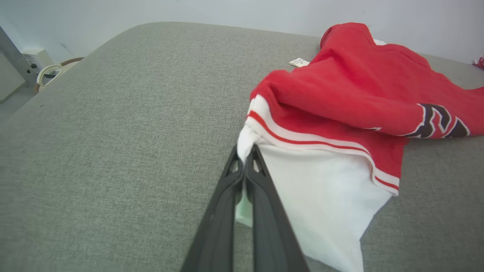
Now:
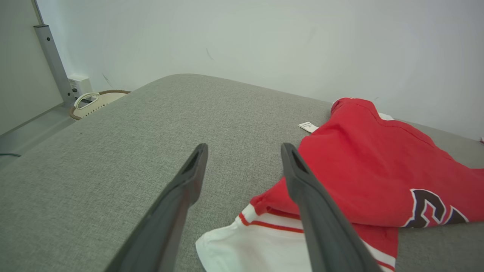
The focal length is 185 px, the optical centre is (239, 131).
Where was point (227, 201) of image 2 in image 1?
[216, 151]
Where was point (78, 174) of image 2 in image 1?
[47, 149]
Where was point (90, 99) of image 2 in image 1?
[53, 74]
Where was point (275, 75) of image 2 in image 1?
[254, 13]
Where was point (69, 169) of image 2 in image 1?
[36, 146]
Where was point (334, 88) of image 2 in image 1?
[320, 21]
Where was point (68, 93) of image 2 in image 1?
[27, 71]
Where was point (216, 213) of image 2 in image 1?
[206, 164]
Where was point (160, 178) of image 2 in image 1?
[138, 138]
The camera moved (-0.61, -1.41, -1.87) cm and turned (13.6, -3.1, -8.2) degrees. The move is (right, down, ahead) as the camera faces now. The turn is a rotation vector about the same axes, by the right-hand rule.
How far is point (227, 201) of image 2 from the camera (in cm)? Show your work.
Match in image 1: (216, 151)
Lens distortion: small
Without the rotation = (216, 151) rotated by (-13.6, 3.1, 8.2) degrees = (219, 194)
Shift in x = 219 − 227 = -8 px, too small to triangulate
Depth ≈ 18.1 cm
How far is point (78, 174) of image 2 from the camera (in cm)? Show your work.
Match in image 1: (47, 149)
Lens distortion: too large to triangulate
Depth ≈ 19.1 cm
